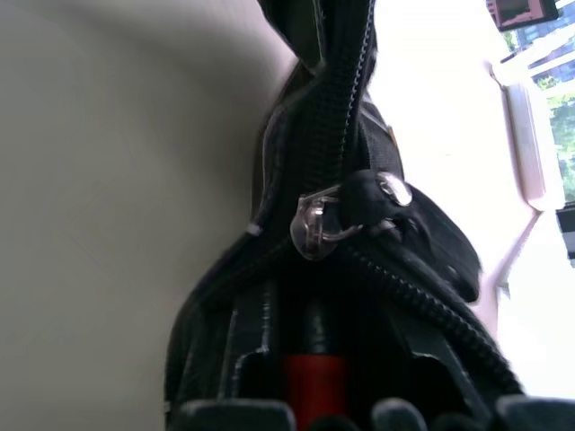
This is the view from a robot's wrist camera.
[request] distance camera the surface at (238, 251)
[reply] Close to 7.3 cm.
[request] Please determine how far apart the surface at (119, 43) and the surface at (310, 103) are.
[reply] Looks like 10.0 cm.
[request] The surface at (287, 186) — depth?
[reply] The surface at (287, 186) sits about 7.2 cm away.
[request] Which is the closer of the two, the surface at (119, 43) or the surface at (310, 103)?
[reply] Should be the surface at (310, 103).
